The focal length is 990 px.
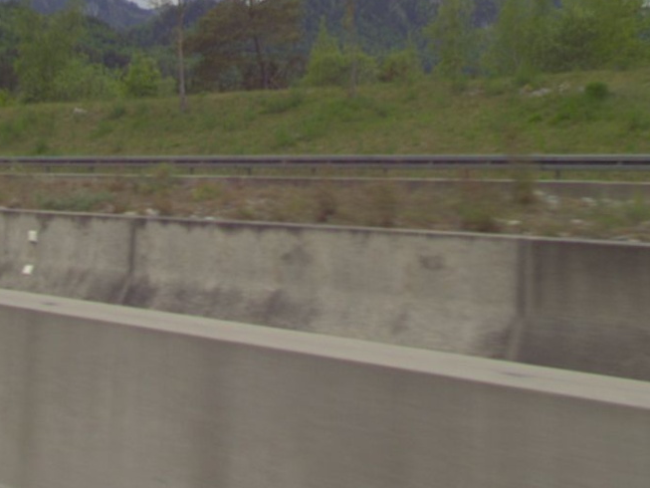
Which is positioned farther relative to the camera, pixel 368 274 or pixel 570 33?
pixel 570 33

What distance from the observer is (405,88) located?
33.6 m

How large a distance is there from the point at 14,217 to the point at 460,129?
20.6 meters

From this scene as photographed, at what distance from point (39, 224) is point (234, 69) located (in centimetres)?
3247

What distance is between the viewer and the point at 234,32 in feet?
134

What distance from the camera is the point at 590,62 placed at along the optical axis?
3439 centimetres

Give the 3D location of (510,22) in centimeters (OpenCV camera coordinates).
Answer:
(634, -747, 3475)

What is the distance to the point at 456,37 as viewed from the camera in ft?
128

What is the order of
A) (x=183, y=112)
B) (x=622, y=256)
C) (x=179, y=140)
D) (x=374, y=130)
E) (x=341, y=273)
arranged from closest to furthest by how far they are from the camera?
(x=622, y=256)
(x=341, y=273)
(x=374, y=130)
(x=179, y=140)
(x=183, y=112)

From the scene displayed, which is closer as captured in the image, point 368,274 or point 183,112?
point 368,274

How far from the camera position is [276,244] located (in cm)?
752

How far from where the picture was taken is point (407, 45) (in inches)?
1715

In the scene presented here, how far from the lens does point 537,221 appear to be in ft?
23.2

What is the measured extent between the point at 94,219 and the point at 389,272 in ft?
10.2

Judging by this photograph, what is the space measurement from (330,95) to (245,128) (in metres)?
3.33

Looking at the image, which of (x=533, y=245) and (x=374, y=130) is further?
(x=374, y=130)

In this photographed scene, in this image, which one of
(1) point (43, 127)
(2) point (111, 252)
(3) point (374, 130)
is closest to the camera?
(2) point (111, 252)

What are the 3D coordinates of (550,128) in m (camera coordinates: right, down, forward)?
(5.95, -3.01, 27.25)

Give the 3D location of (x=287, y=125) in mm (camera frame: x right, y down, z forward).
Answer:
(-1276, -3779, 32589)

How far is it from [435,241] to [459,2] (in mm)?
32453

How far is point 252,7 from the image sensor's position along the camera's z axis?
41314mm

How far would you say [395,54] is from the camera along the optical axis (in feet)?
124

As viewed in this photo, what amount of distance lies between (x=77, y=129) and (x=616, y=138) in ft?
71.0
